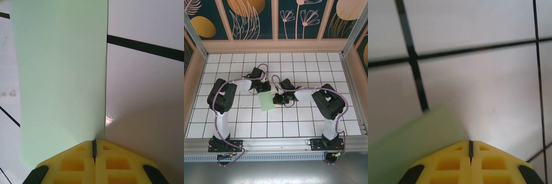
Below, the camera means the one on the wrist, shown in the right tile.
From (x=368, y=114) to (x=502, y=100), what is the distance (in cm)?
8.0

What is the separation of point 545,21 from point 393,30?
0.392 ft

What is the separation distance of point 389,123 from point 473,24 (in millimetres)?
70

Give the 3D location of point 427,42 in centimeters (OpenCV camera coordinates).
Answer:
(-1.6, -2.5, 7.7)

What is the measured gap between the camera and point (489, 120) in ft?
0.336

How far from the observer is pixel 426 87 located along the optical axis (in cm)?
7.9

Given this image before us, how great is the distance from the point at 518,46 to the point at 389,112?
95 millimetres

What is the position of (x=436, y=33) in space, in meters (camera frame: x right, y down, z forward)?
(-0.012, -0.030, 0.079)

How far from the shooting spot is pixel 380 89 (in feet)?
0.227

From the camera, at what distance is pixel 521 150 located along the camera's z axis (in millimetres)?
123

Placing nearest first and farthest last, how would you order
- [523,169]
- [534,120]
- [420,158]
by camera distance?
[523,169], [420,158], [534,120]

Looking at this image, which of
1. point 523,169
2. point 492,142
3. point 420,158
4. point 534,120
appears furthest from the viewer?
point 534,120

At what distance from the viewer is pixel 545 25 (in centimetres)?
12.3

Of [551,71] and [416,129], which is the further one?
[551,71]

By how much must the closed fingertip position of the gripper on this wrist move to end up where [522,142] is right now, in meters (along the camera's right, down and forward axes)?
(0.045, 0.007, 0.029)

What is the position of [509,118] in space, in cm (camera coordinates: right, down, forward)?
(3.7, 2.0, 11.2)

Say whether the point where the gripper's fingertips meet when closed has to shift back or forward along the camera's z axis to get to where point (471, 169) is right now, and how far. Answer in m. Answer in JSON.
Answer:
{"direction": "back", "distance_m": 0.032}

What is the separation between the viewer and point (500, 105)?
0.106 metres

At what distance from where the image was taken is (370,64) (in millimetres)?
67

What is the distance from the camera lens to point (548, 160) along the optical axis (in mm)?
145

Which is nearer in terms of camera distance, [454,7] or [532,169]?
[532,169]

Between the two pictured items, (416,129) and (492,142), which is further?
(492,142)

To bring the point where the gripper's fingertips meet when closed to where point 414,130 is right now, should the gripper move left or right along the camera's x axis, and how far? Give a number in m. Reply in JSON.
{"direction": "left", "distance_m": 0.030}

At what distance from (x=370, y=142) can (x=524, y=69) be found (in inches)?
4.30

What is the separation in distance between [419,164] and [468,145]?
27 millimetres

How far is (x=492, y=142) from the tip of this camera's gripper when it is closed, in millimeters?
20

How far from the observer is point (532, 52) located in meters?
0.118
